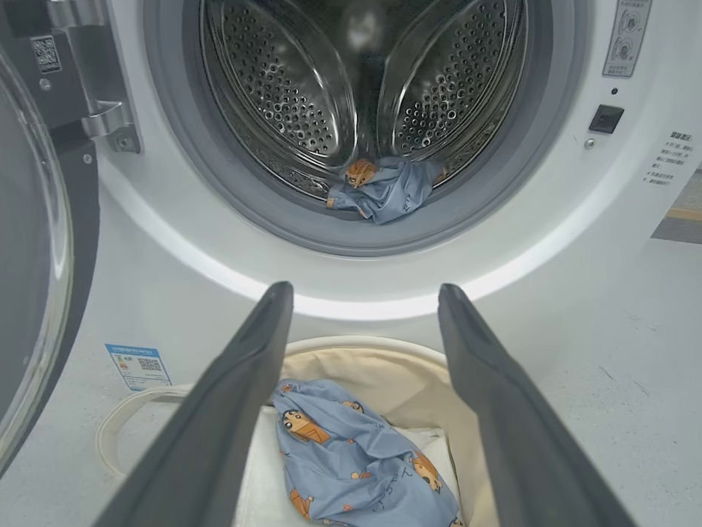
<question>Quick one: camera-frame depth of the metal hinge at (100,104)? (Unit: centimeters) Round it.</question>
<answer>29 cm</answer>
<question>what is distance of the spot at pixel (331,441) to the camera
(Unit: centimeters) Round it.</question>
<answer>40 cm</answer>
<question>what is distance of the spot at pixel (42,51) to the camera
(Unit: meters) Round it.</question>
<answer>0.23 m</answer>
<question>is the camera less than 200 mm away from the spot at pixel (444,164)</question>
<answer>no</answer>
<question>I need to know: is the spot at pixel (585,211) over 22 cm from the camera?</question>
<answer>yes</answer>
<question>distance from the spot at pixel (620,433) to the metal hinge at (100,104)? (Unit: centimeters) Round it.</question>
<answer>82 cm</answer>
